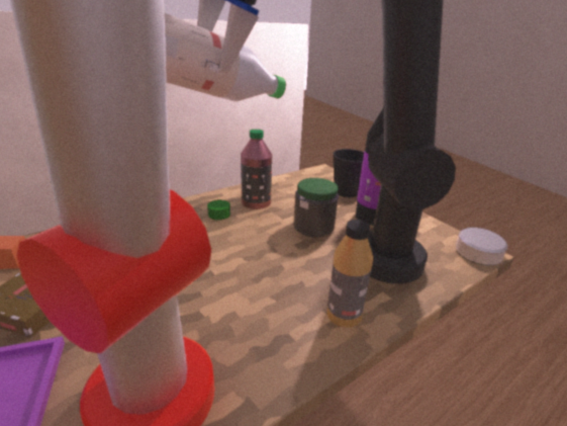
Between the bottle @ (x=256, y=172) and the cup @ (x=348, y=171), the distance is 22 centimetres.
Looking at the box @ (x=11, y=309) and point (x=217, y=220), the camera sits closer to the box @ (x=11, y=309).
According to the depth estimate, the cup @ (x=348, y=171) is 83 centimetres from the camera.
